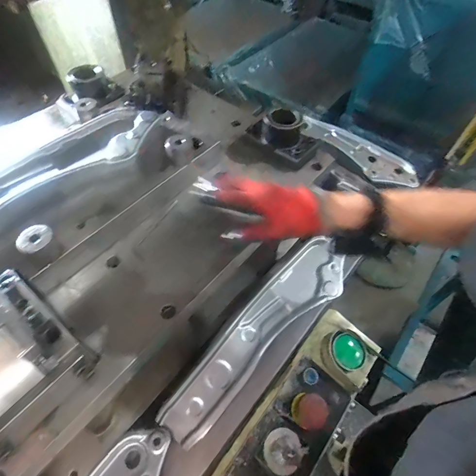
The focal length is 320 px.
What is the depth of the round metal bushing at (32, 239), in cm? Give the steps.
Endpoints: (16, 248), (51, 228)
Real span ≈ 5.1 cm
Span in pixels = √((51 - 16)² + (248 - 228)²) = 40 px
Depth = focal length × real span / span in pixels = 320 × 5.1 / 40 = 40.8 cm
